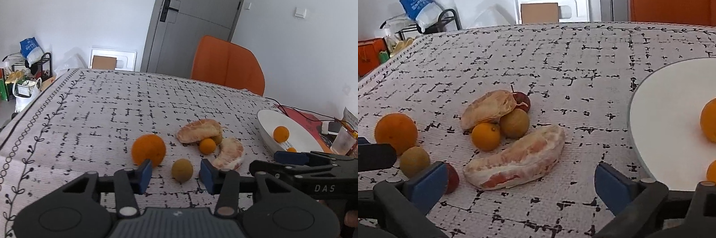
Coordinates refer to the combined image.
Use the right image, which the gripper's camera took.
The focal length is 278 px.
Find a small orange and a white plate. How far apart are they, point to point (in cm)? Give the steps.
Small orange: pixel (486, 137), depth ≈ 23.1 cm
White plate: pixel (679, 92), depth ≈ 22.0 cm
Offset across the image ≈ 17.5 cm
Depth offset = 23.1 − 22.0 = 1.1 cm
Straight-line distance = √(offset across the image² + depth offset²) = √(17.5² + 1.1²) = 17.5 cm
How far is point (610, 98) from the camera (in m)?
0.267
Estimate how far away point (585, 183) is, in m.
0.190
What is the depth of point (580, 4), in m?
1.580
